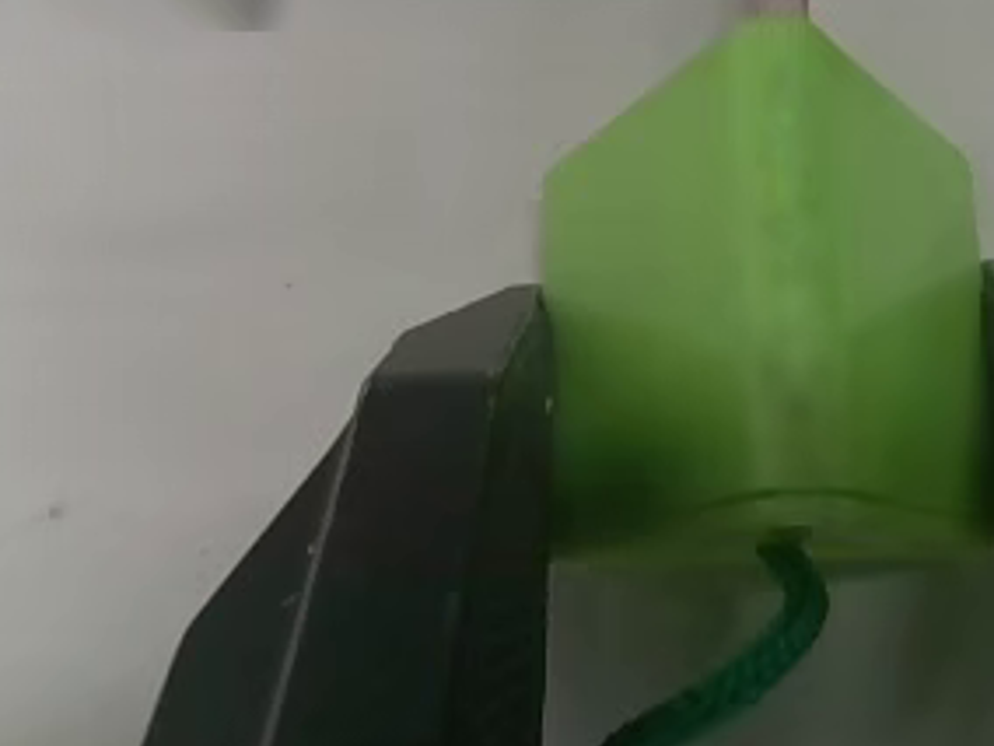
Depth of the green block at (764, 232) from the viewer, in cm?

Approximately 8.4 centimetres.

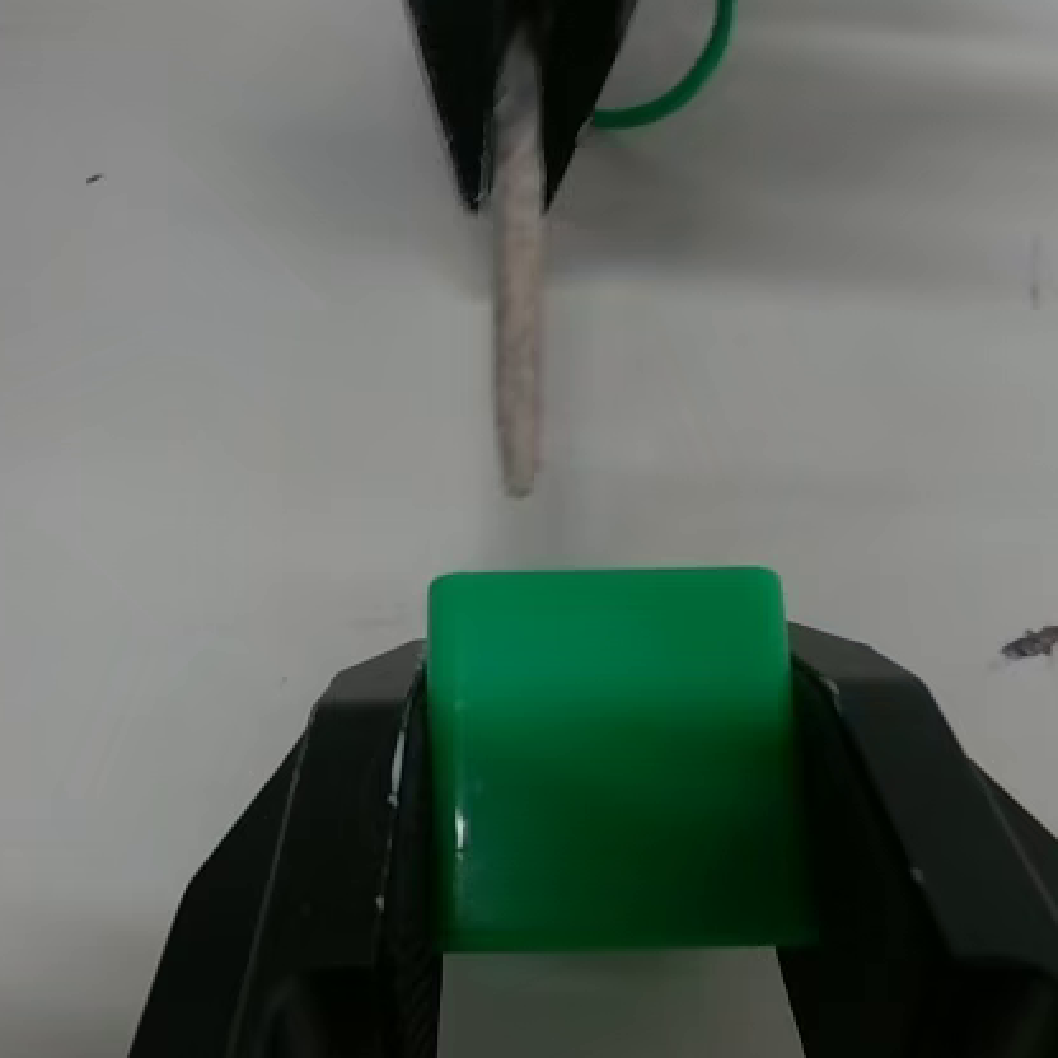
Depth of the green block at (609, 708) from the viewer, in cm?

Approximately 7.7 centimetres.

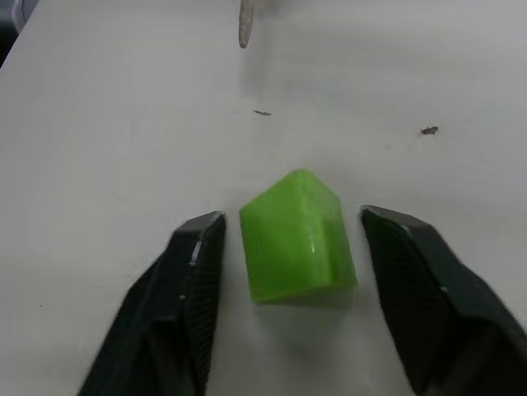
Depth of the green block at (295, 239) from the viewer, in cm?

Approximately 7.9 centimetres.

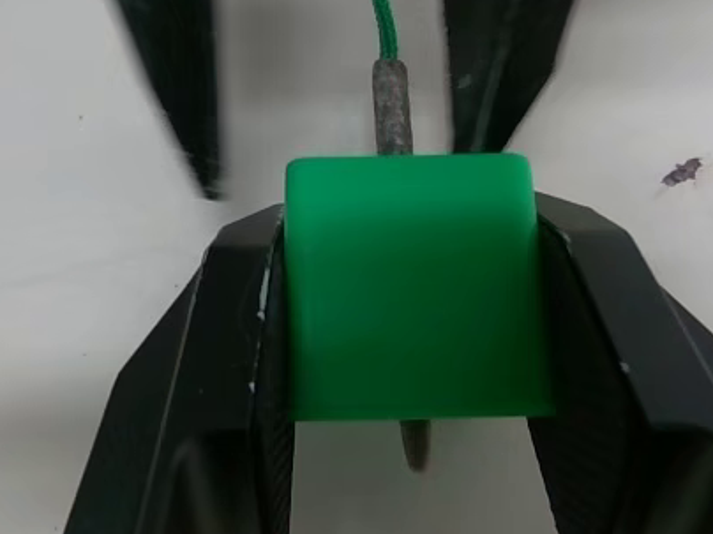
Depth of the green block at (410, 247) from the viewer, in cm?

Approximately 7.7 centimetres.

